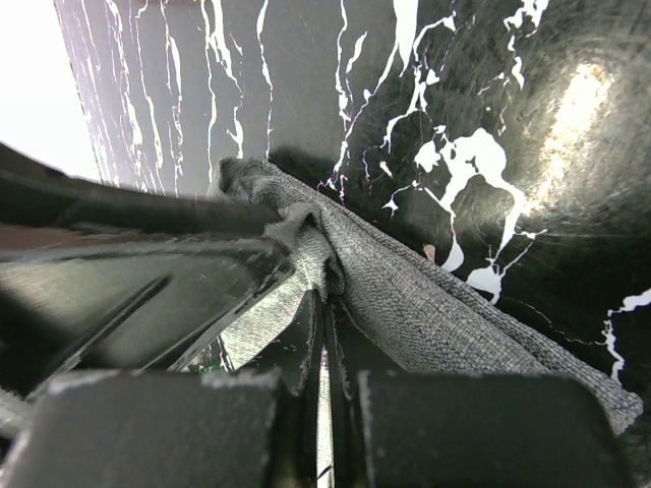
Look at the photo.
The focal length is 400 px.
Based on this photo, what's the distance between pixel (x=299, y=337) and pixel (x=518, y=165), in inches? 2.5 inches
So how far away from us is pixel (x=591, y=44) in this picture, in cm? 6.6 centimeters
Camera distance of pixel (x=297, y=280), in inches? 5.7 inches
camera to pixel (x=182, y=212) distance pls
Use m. 0.132 meters
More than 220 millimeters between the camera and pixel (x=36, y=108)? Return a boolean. true
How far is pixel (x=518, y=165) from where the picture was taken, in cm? 8.3 centimeters
